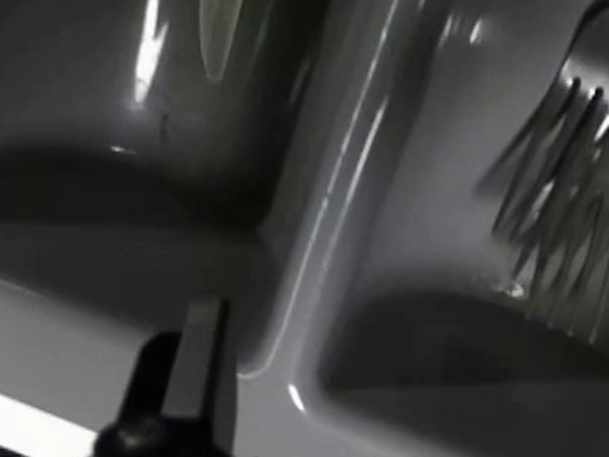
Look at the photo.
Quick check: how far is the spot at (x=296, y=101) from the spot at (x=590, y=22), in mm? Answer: 93 millimeters
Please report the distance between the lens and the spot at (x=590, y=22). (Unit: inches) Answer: 10.9 inches
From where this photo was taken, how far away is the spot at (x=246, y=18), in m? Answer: 0.300 meters
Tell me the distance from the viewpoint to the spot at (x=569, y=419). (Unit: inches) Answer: 10.5 inches
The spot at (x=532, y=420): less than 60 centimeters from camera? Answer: yes
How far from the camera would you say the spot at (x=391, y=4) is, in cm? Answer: 20.4 centimeters
